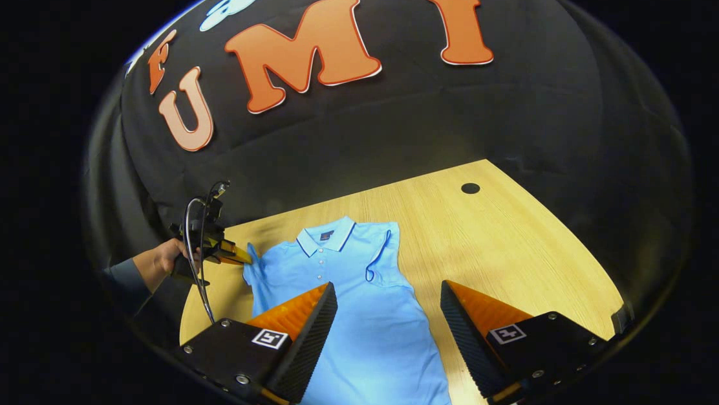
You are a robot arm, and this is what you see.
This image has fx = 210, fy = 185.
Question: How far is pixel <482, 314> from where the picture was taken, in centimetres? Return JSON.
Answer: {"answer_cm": 8.2}

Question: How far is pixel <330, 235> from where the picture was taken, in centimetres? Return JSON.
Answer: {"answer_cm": 50.1}

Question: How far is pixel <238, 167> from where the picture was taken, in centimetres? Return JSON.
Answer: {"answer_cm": 54.9}

